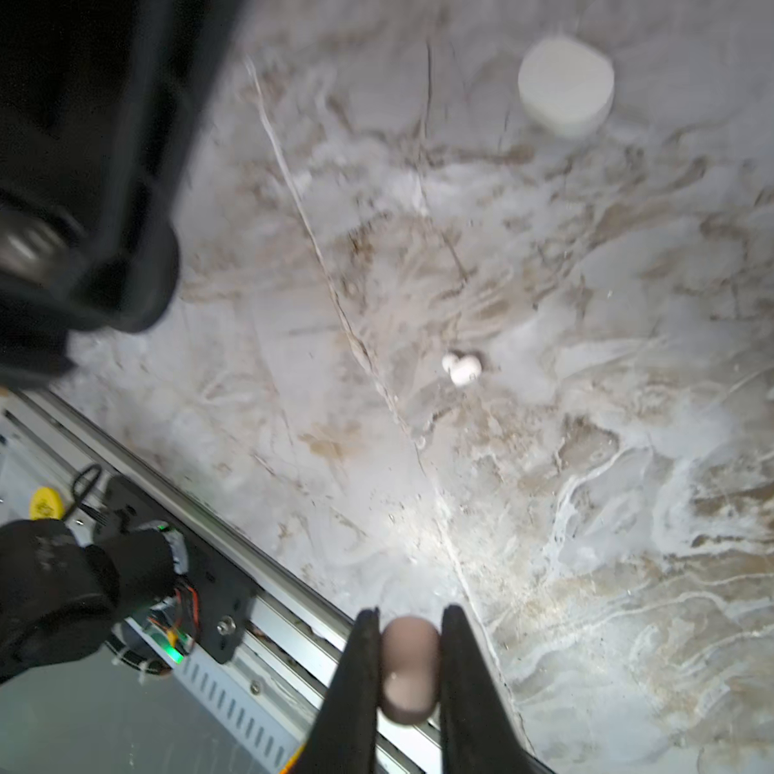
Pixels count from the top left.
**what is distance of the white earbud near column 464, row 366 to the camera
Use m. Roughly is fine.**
0.29 meters from the camera.

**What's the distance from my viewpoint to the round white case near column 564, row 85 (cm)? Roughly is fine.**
Somewhere near 26 centimeters.

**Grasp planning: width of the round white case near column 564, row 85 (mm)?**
62 millimeters or so.

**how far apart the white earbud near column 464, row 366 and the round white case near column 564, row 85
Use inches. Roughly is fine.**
roughly 7 inches

